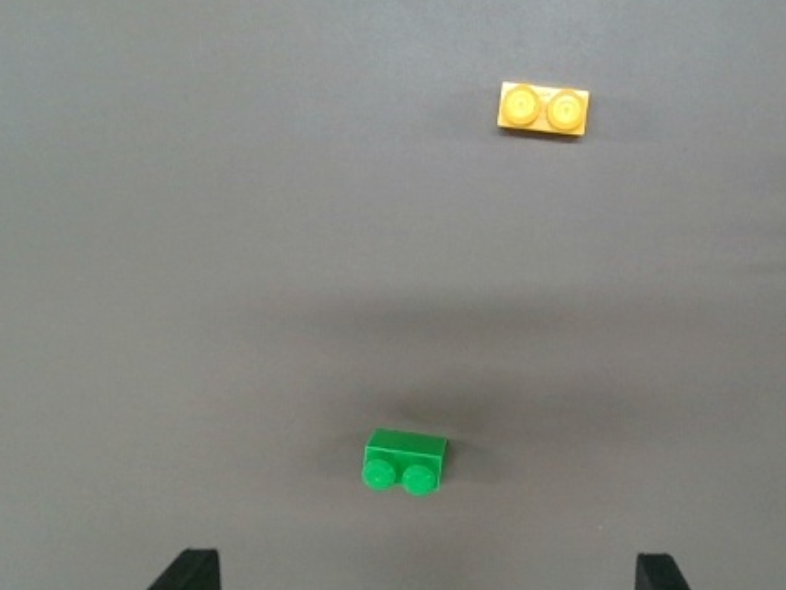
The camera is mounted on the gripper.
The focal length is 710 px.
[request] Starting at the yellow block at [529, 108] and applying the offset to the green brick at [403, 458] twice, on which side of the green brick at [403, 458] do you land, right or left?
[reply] left
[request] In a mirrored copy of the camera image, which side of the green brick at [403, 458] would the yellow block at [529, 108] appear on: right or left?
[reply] left
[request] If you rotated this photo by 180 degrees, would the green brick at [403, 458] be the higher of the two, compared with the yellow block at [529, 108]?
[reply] yes
